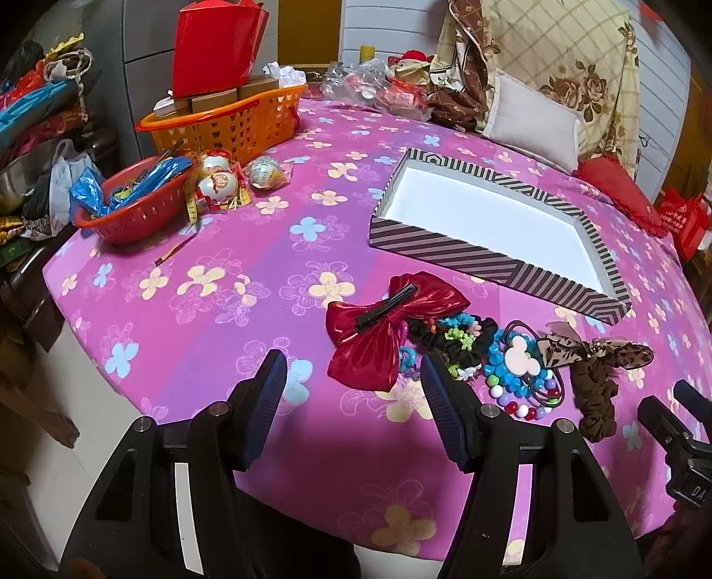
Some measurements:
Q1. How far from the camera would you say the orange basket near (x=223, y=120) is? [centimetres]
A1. 30.0

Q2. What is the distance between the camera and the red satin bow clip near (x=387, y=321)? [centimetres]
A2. 18.9

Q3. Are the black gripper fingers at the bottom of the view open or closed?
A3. Open

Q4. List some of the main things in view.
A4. Striped box, bow, hair ties, baskets, pillow

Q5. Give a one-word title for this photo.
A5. Accessories

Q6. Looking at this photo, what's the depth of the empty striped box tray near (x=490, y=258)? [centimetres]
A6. 23.1

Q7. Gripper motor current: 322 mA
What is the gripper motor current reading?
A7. 322 mA

